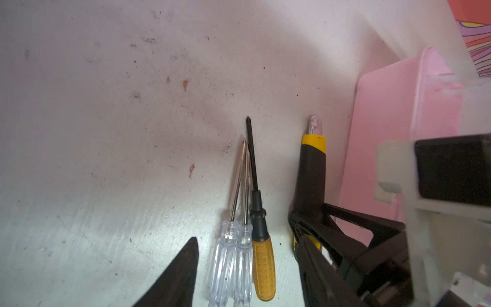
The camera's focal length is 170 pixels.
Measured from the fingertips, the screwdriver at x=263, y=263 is 8 centimeters away.
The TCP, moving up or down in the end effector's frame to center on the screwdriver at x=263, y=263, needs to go 7 centimeters down.
